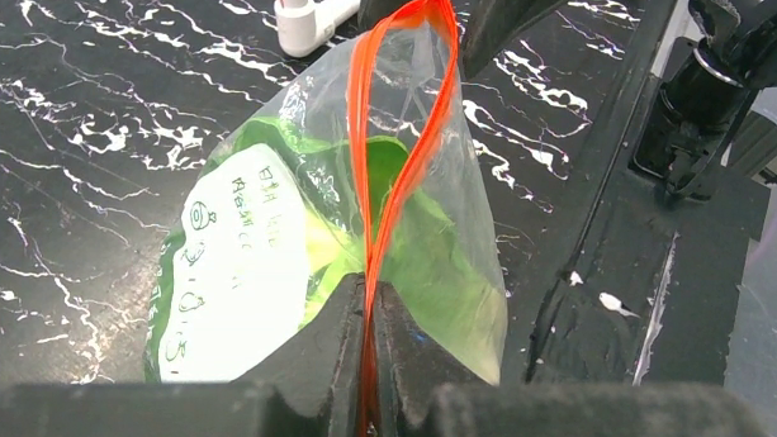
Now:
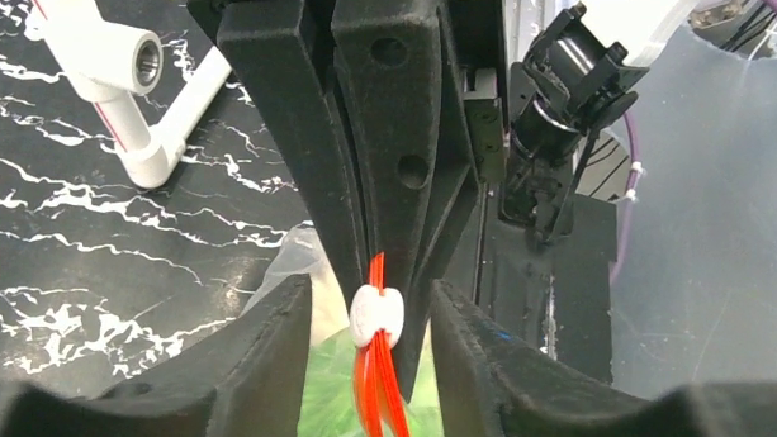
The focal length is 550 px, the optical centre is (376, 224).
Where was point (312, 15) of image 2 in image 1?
moved
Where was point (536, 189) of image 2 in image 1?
[678, 147]
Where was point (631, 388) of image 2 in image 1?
[751, 369]
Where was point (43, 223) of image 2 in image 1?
[197, 63]
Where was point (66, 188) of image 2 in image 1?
[224, 43]
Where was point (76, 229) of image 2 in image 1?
[222, 75]
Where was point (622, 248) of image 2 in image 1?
[770, 232]
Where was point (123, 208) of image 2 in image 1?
[266, 68]
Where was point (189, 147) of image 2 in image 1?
[336, 36]
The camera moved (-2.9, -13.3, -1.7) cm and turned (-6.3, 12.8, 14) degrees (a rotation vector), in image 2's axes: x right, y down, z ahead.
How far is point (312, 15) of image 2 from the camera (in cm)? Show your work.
In image 1: it moved, so can't triangulate
Depth by eye ~ 12.4 cm
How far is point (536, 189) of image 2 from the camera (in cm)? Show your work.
In image 1: (678, 147)
Lens distortion: small
Corrected for the turn = (678, 147) rotated by (6.3, -12.8, -14) degrees = (508, 41)
Shift in y = 41 - 189 = -148 px
Pixels from centre = 41 - 224 = -183 px
Depth = (focal length * move down - pixels from centre * move ahead) / shift = (550 * (-13.3) - (-183) * (-1.7)) / (-148) = (-7315 - 311.1) / (-148) = -7626.1 / (-148) = 51.5 cm
